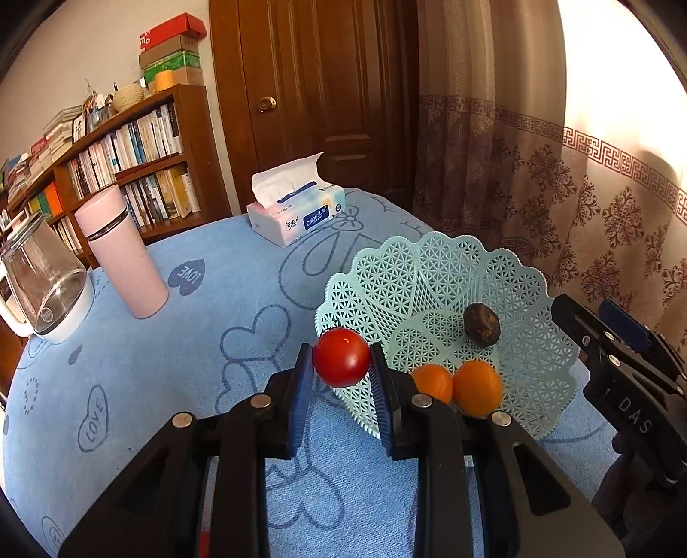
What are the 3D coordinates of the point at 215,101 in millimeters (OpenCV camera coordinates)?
(-512, -742, 802)

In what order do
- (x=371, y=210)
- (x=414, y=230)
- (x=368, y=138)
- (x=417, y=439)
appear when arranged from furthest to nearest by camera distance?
1. (x=368, y=138)
2. (x=371, y=210)
3. (x=414, y=230)
4. (x=417, y=439)

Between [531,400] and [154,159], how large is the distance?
1.218m

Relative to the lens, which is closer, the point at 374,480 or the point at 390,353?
the point at 374,480

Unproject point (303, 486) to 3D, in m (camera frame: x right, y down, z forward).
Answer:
(-0.026, 0.140, 0.141)

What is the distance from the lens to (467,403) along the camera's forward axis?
0.158 meters

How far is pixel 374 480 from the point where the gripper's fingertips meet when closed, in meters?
0.103

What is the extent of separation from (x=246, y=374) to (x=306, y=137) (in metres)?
1.008

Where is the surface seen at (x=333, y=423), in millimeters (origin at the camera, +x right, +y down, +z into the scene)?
(-5, 105, 178)

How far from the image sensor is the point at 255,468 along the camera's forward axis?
48 mm

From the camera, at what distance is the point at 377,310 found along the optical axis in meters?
0.242

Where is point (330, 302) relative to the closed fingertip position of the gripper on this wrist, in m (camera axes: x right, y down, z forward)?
(-0.008, -0.019, 0.078)

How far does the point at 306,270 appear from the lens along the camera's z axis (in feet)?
1.019

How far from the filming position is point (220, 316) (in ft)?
0.867

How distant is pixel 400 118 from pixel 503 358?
1060mm

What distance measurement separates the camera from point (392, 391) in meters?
0.081

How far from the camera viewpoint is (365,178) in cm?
109.0

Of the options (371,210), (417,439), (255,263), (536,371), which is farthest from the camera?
(371,210)

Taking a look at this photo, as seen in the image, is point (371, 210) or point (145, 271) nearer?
point (145, 271)

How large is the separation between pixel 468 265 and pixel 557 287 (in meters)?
0.444

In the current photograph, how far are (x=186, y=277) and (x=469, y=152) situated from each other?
76.5cm

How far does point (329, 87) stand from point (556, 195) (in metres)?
0.883

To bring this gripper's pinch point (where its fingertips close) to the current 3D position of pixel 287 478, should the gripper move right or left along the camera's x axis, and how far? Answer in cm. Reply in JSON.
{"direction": "left", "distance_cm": 3.8}

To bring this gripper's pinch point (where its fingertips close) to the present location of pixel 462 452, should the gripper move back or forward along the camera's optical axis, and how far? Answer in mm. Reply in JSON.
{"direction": "back", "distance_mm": 79}

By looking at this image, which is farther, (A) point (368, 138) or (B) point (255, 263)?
(A) point (368, 138)

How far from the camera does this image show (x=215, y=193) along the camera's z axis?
0.949m

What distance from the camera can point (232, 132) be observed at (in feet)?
2.961
